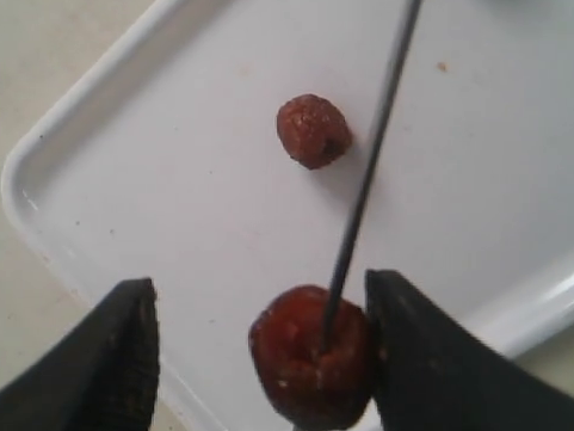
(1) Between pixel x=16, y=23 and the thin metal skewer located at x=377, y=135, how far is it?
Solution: 15.9 cm.
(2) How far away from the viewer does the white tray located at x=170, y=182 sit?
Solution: 24.7 cm.
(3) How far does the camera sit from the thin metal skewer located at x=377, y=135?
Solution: 22.6 cm.
